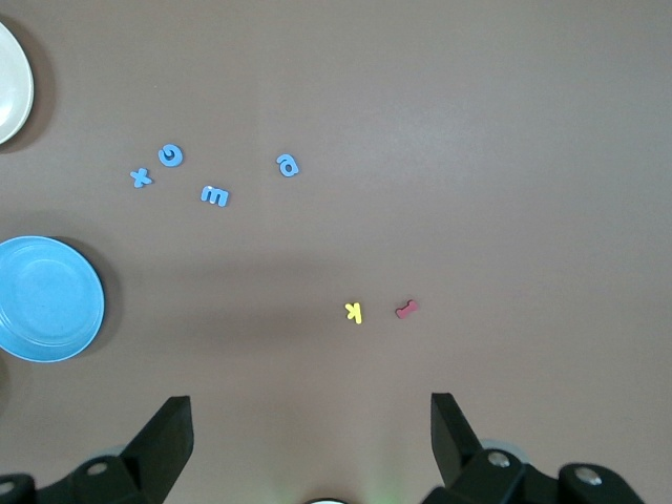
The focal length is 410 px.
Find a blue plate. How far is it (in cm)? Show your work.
Position in the image: (53, 299)
Opposite edges: (51, 239), (51, 361)
Size in the image = 361 − 239 = 122 px
Real size ≈ 19.3 cm
Distance = focal length × real size ÷ size in the image = 410 × 19.3 ÷ 122 = 64.9 cm
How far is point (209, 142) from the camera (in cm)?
60.1
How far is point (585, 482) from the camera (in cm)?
9.2
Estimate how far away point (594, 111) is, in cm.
58.6
